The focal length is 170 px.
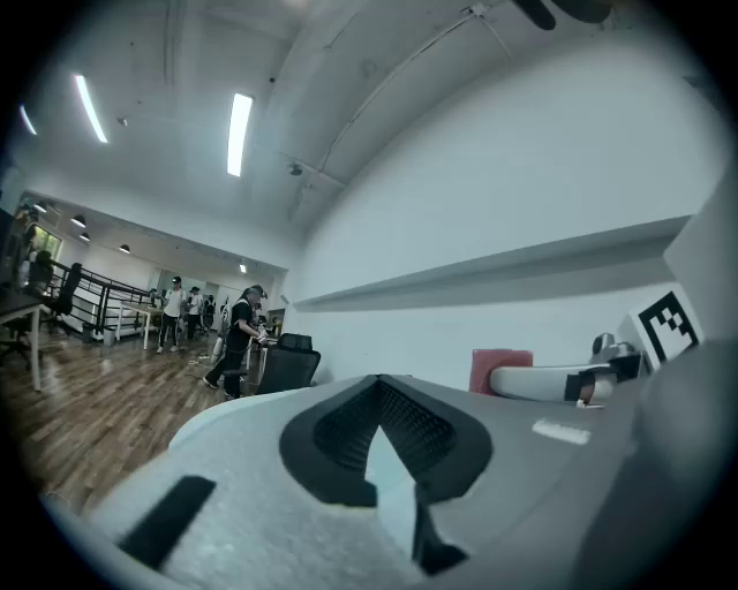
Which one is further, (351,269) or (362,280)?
(351,269)

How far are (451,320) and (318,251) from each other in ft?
6.82

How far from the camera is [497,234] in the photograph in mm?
576

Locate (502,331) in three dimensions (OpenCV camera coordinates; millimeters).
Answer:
(545, 158, 621)

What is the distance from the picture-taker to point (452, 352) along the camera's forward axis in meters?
0.78

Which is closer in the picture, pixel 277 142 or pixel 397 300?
pixel 397 300

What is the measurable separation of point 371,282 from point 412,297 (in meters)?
0.29

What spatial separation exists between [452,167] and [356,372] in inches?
62.01

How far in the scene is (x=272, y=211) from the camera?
122.38 inches

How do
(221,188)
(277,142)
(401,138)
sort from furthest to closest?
(221,188), (277,142), (401,138)

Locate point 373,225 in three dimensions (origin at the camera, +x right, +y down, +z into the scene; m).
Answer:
(0.011, -0.554, 1.353)

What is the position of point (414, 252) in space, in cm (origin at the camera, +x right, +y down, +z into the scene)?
(23.2, -22.1, 91.4)

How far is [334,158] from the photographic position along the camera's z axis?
1.84 m

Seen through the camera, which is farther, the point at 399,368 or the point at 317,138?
the point at 317,138

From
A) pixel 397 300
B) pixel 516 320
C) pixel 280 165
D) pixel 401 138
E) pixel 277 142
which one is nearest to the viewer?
pixel 516 320

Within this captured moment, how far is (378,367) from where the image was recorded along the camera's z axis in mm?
1163

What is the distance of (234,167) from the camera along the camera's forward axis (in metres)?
1.62

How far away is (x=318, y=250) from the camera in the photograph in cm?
240.7

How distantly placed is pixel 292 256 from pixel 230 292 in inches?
177.55

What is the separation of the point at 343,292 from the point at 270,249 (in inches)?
95.15

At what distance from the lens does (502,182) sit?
1.894ft

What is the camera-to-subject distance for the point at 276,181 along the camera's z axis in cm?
236.9

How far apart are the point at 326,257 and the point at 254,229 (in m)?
2.07
